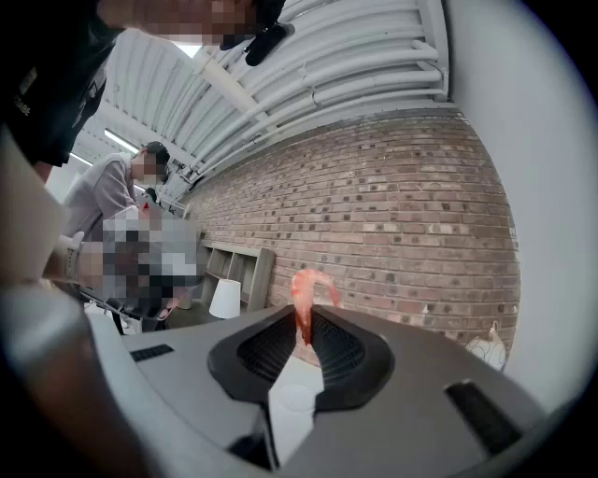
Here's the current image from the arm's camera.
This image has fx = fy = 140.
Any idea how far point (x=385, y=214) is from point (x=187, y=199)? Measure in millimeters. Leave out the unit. 4153
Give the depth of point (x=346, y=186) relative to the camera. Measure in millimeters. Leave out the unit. 793
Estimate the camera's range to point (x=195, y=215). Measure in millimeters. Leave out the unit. 2098
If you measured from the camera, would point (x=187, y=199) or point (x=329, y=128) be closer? point (x=329, y=128)
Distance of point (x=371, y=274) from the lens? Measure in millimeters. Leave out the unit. 592
